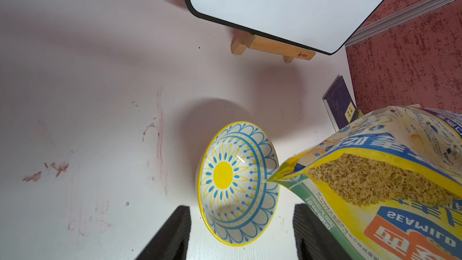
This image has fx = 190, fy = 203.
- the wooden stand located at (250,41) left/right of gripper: Right
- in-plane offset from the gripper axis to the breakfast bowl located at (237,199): 1 cm left, 12 cm down
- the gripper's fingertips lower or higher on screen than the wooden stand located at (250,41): Lower
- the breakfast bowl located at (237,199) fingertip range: 16 cm
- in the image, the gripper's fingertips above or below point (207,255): Above
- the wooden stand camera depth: 27 cm
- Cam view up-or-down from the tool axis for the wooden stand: Up
